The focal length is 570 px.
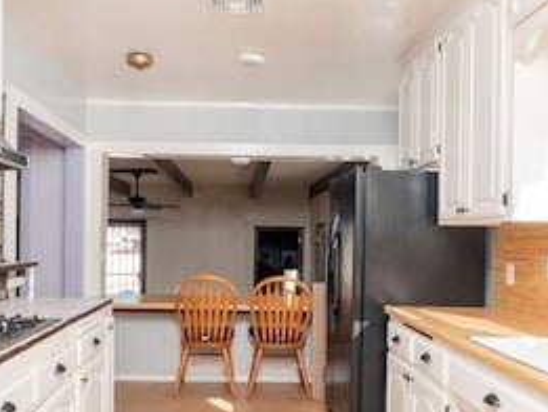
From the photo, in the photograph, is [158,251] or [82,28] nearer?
[82,28]

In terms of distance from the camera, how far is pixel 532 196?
2239mm

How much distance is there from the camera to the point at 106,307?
9.25ft

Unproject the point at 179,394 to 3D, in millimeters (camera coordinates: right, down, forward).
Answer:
(-733, 1454, 4247)

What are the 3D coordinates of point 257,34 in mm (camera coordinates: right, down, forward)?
(-95, -867, 3030)

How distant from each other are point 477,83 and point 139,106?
2.57 meters

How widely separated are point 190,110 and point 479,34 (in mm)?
2331

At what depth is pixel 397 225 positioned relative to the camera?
301 cm

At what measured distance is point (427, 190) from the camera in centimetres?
305

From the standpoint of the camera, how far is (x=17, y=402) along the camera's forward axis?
1.58 meters

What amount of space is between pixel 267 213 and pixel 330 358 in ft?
18.4

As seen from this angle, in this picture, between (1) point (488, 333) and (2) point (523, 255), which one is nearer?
(1) point (488, 333)

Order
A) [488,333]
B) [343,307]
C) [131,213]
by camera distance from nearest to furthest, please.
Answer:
[488,333] < [343,307] < [131,213]

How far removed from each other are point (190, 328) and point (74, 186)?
136 centimetres

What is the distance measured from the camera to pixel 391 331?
285cm

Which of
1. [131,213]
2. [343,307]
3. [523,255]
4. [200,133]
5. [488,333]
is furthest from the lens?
[131,213]

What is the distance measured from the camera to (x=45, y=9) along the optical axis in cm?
272

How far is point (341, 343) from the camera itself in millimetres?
3336

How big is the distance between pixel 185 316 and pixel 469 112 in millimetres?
2576

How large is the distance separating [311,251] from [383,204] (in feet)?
19.5

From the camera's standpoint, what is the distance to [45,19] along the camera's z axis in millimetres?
2836

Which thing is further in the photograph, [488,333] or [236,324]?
[236,324]

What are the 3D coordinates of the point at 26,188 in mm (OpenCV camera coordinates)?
(-1750, -115, 3964)
